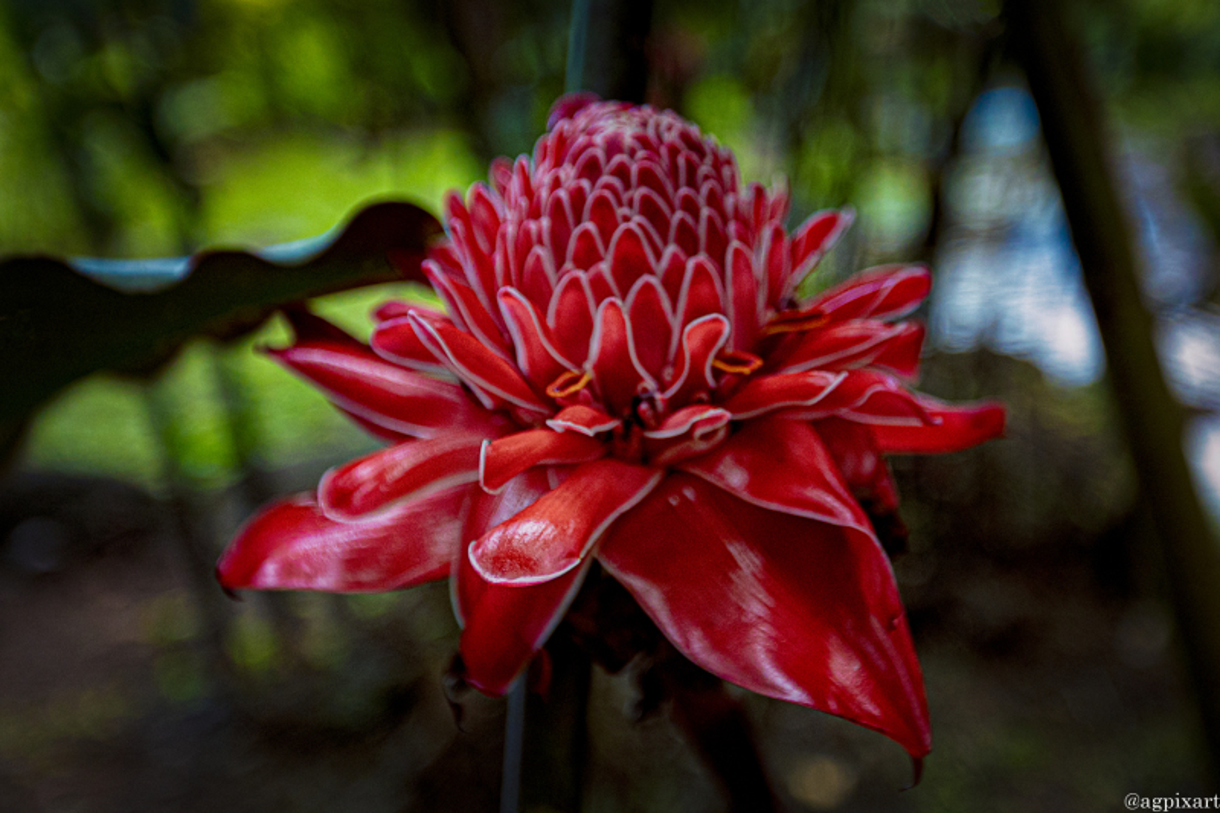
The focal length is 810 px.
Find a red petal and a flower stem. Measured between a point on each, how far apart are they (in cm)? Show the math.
Red petal: at (773, 606), depth ≈ 14.5 cm
Flower stem: at (557, 732), depth ≈ 16.9 cm
Offset across the image ≈ 5.2 cm
Depth offset = 16.9 - 14.5 = 2.4 cm
Distance = sqrt(offset across the image^2 + depth offset^2) = sqrt(5.2^2 + 2.4^2) = 5.7 cm
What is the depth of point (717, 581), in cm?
14.9
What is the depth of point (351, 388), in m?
0.18
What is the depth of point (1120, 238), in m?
0.16
